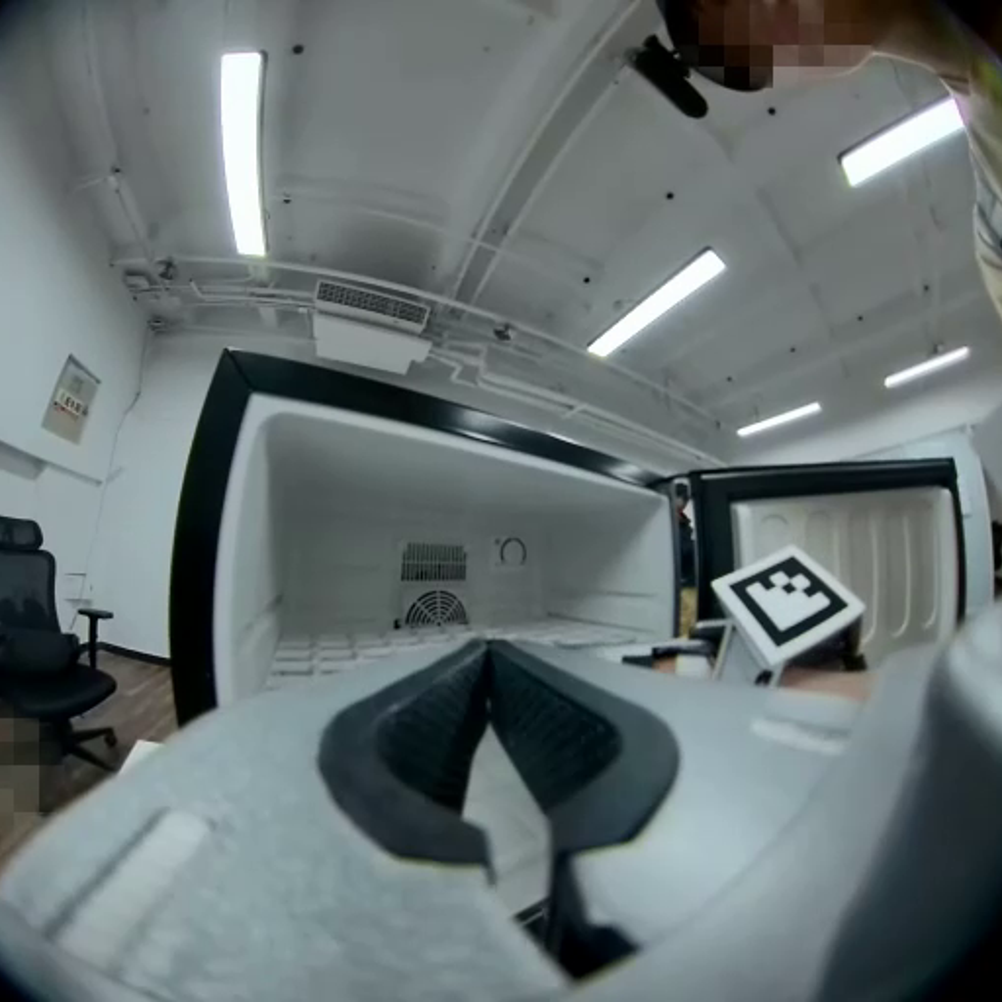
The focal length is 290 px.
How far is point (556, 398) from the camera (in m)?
2.90
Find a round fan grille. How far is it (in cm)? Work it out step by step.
Position in the image: (435, 609)
Edge pixels: (407, 609), (462, 606)
Span in pixels = sqrt((462 - 407)**2 + (609 - 606)**2) = 55 px
True span ~ 6.9 cm
Distance = focal length * true span / span in pixels = 290 * 6.9 / 55 = 36.4 cm
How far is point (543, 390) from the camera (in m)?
2.80
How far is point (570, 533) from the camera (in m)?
0.40
